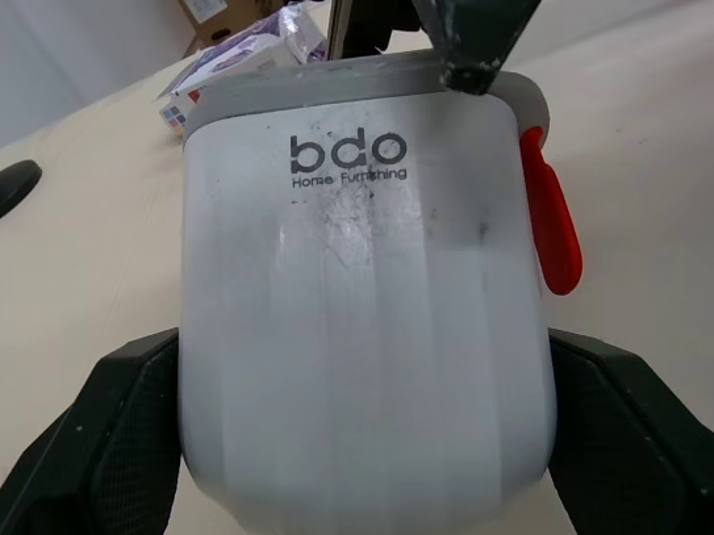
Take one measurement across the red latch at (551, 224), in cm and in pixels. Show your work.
Physical size ≈ 3.2 cm
Endpoints: (527, 132), (570, 292)
Size in the image = √((570 − 527)² + (292 − 132)²) = 166 px
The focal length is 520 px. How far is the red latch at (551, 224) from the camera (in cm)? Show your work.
Depth = focal length × physical size / size in the image = 520 × 3.2 / 166 = 10.0 cm
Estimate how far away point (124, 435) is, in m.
0.07
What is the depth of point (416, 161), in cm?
7.9
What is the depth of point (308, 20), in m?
0.32
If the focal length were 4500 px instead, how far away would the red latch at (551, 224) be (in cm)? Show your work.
Depth = focal length × physical size / size in the image = 4500 × 3.2 / 166 = 86.7 cm
